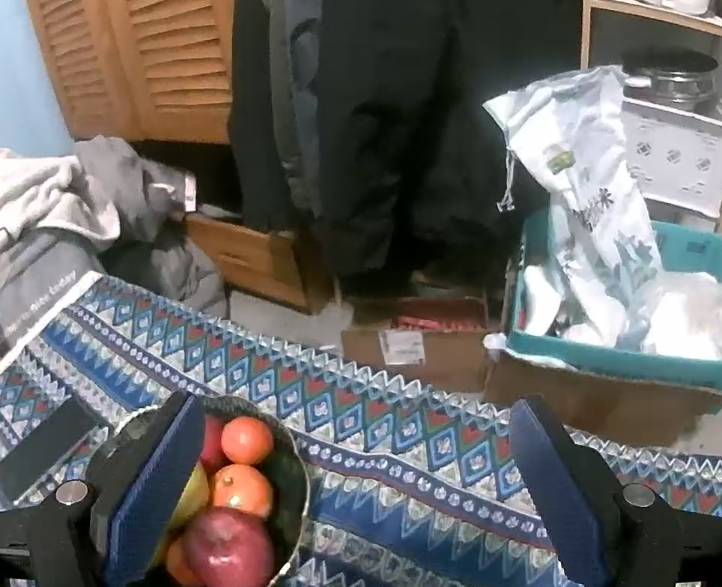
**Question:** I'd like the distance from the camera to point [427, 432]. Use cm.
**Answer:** 40.4 cm

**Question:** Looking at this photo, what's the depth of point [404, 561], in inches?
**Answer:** 13.0 in

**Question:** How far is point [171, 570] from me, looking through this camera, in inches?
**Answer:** 12.5 in

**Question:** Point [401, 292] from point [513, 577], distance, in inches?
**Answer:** 26.5 in

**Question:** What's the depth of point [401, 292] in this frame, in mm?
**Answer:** 946 mm

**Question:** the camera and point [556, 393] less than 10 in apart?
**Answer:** Nope

